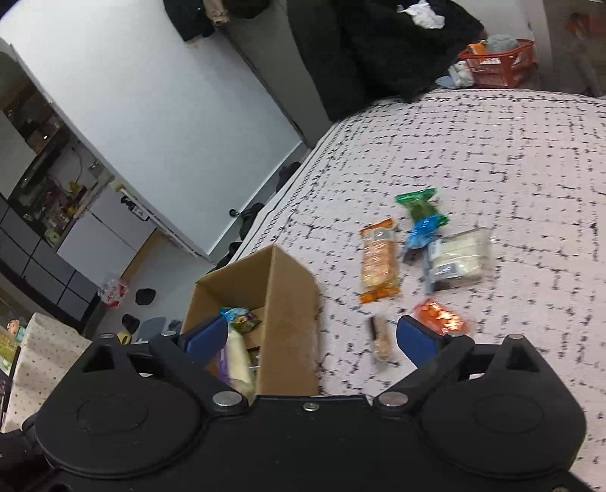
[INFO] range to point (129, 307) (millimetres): 1819
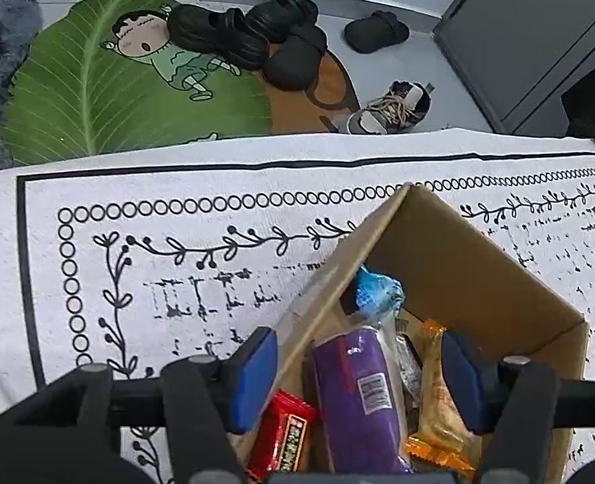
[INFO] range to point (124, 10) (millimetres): 1066
